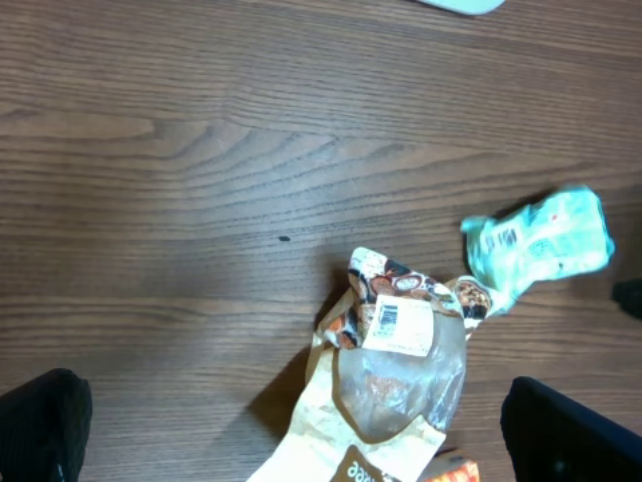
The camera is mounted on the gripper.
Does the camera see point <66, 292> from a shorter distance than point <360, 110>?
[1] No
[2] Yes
[2] Yes
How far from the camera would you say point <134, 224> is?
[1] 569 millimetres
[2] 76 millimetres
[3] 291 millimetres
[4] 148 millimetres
[3] 291 millimetres
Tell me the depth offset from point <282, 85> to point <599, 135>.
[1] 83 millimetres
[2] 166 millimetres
[1] 83 millimetres
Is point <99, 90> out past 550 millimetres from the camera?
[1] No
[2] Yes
[1] No
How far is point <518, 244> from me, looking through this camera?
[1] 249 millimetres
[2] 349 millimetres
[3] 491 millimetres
[2] 349 millimetres
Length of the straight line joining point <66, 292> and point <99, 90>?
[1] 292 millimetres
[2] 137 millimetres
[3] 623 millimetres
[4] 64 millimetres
[2] 137 millimetres
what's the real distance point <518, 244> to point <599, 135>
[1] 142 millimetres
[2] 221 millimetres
[1] 142 millimetres
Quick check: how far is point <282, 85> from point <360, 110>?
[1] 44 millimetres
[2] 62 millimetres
[2] 62 millimetres
